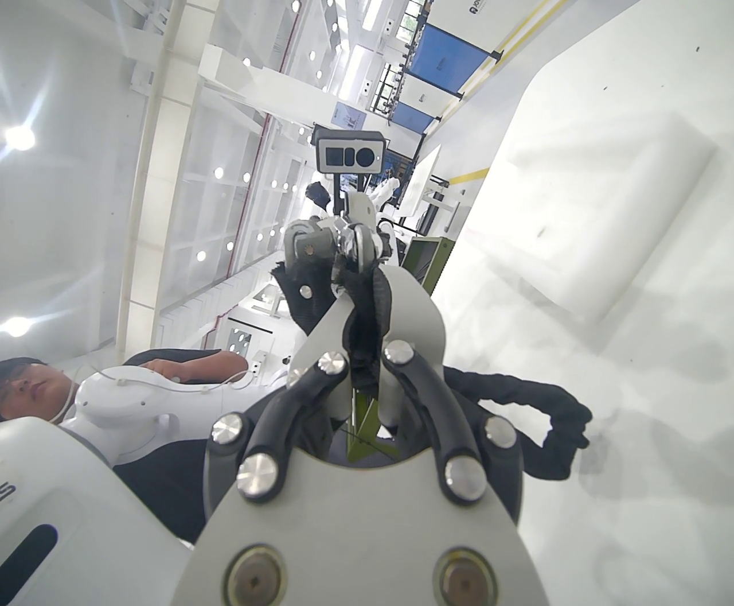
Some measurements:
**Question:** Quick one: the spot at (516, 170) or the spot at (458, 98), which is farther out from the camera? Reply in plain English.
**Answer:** the spot at (458, 98)

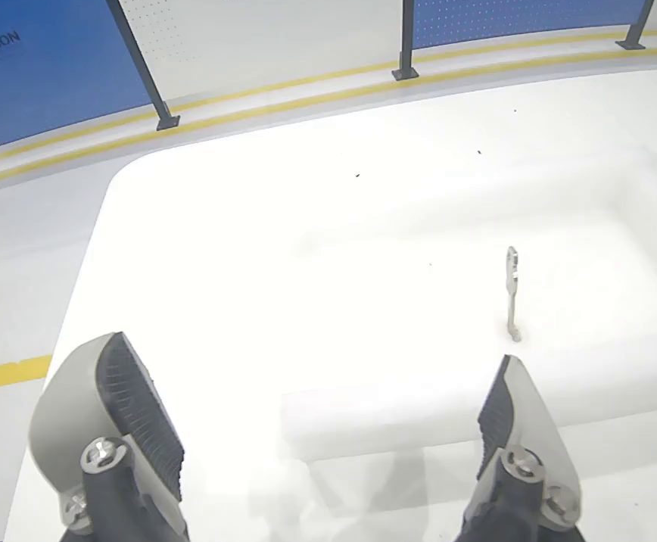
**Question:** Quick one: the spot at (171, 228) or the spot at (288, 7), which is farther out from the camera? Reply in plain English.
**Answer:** the spot at (288, 7)

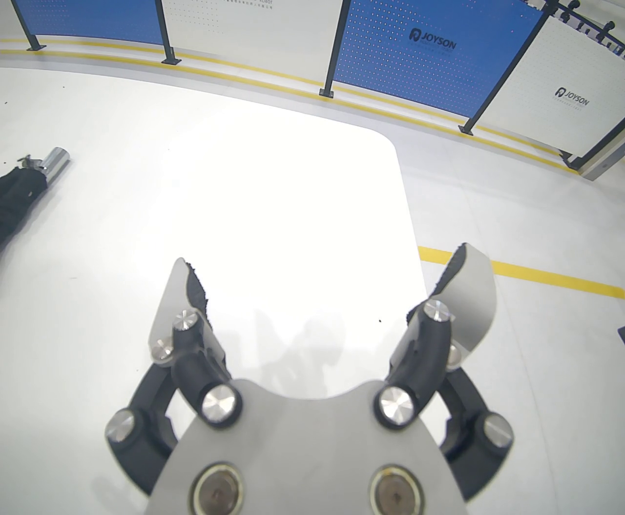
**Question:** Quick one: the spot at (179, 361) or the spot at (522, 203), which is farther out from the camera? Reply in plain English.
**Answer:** the spot at (522, 203)

